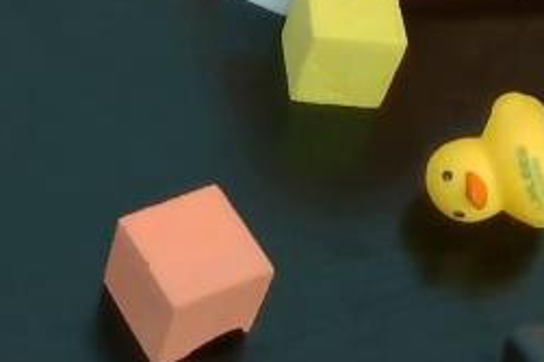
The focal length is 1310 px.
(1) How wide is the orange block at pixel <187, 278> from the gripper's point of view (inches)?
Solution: 2.0in
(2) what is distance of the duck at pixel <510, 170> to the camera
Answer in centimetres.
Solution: 47.6cm
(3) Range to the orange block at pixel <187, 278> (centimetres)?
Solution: 41.2cm
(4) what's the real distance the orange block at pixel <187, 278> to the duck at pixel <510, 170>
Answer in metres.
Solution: 0.141m
